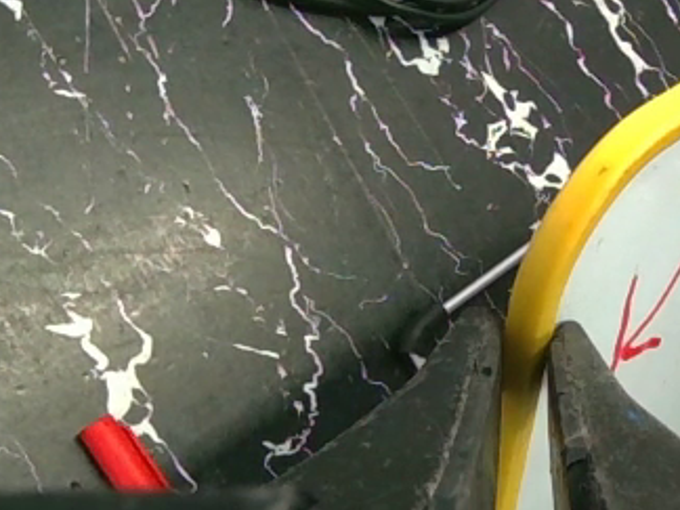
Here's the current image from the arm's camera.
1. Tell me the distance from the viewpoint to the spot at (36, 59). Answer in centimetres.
~34.0 cm
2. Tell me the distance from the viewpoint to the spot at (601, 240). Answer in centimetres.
~13.4 cm
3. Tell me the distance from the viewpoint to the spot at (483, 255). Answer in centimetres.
~40.0 cm
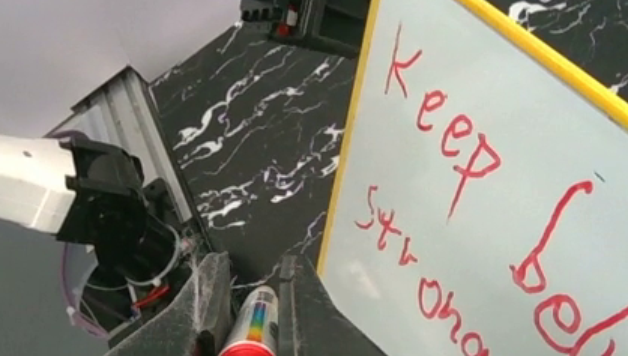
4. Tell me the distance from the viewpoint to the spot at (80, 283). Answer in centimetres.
~66.5 cm
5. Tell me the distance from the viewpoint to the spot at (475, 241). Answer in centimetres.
~31.7 cm
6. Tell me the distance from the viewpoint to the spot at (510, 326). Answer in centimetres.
~30.3 cm
